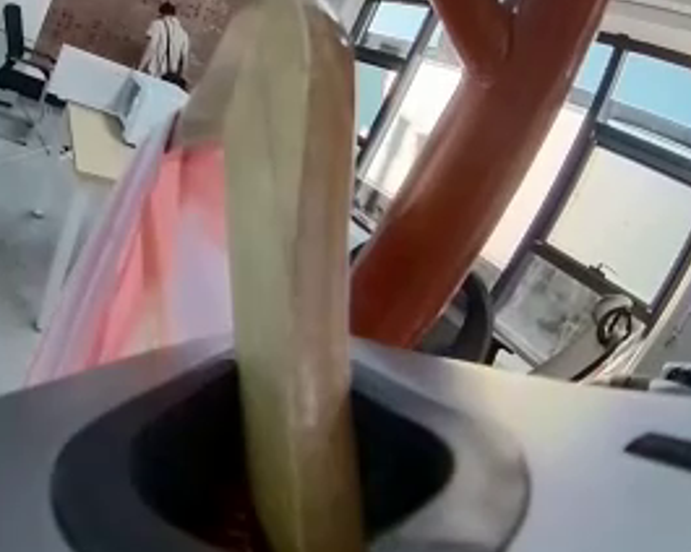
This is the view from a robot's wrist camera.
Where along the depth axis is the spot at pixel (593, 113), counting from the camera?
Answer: 232.1 cm
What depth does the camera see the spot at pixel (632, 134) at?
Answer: 223.9 cm
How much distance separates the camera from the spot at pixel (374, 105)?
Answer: 360.9 cm
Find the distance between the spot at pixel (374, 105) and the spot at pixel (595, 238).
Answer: 227.3 cm
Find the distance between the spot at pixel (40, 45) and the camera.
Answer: 260.3 cm
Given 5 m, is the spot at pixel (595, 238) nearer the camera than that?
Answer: yes
